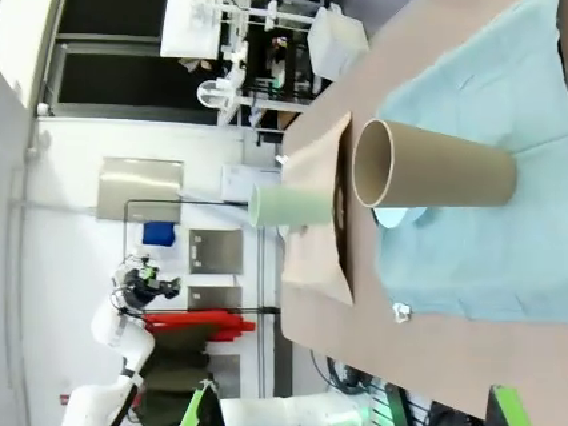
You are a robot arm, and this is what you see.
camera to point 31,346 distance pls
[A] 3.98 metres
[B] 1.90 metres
[A] 3.98 metres
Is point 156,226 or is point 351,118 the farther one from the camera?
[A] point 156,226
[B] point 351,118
[A] point 156,226
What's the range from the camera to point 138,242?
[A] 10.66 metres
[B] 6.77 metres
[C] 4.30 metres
[C] 4.30 metres
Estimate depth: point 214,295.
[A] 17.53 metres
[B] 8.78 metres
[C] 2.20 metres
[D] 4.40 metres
[D] 4.40 metres
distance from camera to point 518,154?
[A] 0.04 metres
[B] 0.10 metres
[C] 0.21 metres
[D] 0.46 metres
[D] 0.46 metres
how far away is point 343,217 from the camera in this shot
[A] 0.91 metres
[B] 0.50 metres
[A] 0.91 metres
